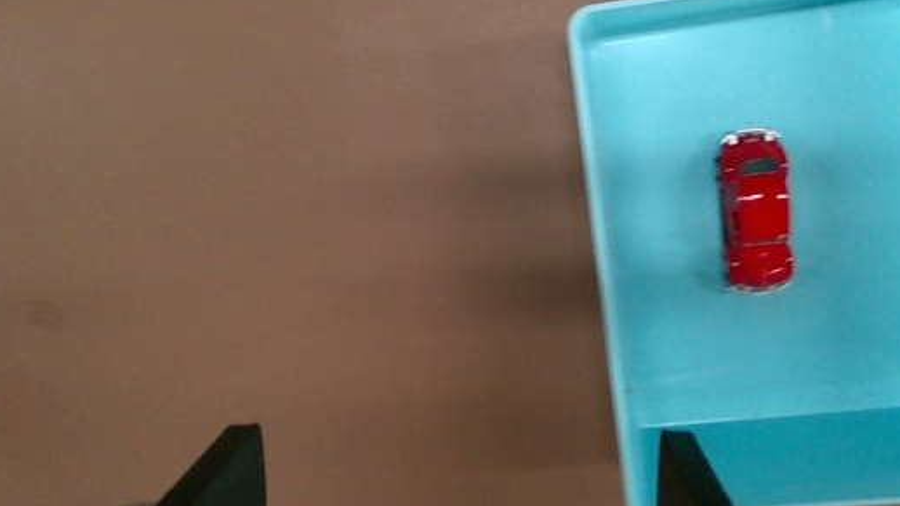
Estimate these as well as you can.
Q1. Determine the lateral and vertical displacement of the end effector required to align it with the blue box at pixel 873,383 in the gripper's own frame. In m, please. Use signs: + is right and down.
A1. [0.282, 0.112]

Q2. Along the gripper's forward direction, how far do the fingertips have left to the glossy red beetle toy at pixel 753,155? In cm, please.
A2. 29.6

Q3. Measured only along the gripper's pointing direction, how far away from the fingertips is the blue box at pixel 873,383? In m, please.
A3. 0.318

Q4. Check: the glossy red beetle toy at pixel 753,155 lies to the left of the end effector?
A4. No.

